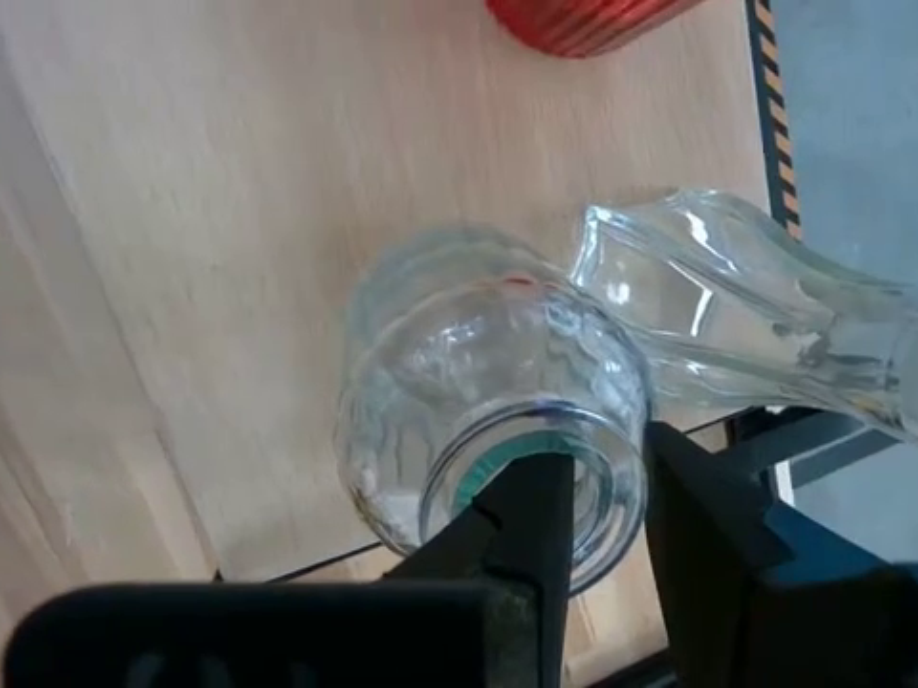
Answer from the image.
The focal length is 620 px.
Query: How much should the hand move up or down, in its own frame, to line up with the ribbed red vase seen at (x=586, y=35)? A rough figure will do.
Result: 3 in up.
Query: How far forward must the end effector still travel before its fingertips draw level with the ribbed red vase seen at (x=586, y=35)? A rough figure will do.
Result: 3 in.
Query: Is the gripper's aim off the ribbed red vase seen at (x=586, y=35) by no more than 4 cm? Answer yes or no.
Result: No.
